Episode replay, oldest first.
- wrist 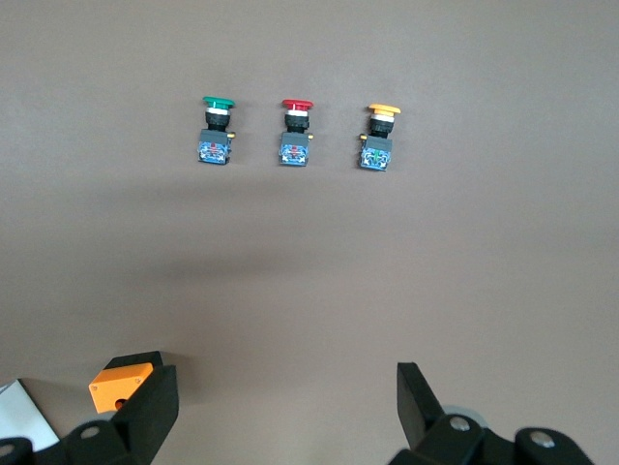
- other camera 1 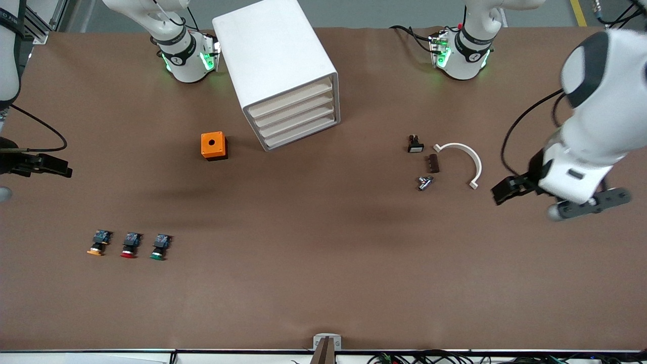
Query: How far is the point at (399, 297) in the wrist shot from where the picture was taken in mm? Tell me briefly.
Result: 532 mm.
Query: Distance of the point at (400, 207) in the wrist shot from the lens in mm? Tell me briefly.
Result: It's 502 mm away.
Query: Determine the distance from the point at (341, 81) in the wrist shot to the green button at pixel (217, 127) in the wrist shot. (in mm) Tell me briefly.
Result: 163 mm
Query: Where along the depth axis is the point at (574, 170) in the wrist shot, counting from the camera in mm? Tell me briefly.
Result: The depth is 496 mm.
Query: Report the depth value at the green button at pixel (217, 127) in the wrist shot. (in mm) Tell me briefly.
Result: Around 451 mm.
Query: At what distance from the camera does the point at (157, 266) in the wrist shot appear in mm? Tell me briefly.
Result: The point at (157, 266) in the wrist shot sits about 512 mm away.
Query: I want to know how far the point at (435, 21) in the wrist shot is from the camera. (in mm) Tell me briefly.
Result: 449 mm, roughly.
